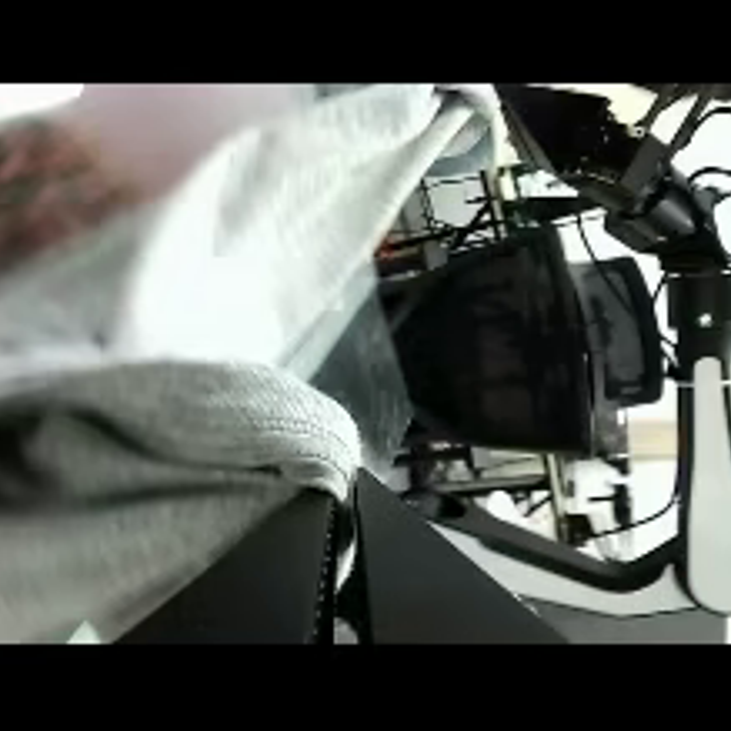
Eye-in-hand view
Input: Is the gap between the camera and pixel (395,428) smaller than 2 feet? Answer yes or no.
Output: no
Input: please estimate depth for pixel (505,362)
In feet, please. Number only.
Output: 5.8
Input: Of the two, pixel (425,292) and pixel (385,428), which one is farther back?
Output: pixel (425,292)
